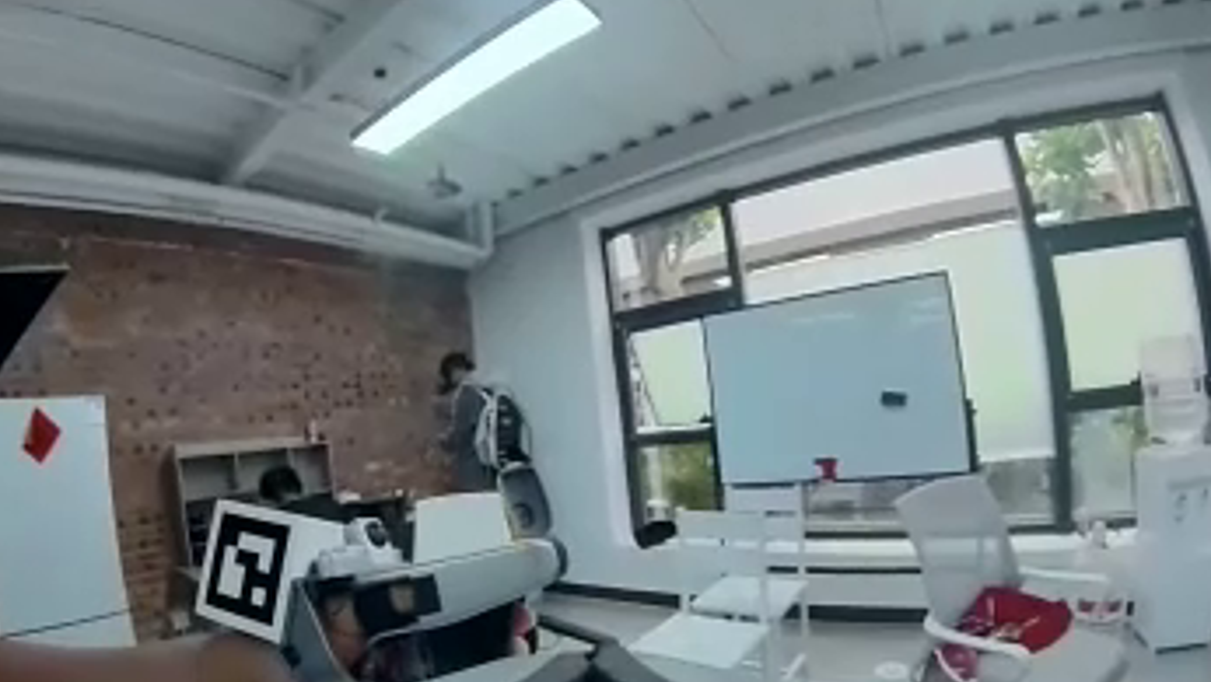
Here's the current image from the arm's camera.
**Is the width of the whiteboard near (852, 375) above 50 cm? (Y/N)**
Y

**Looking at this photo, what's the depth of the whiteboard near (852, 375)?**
2244 mm.

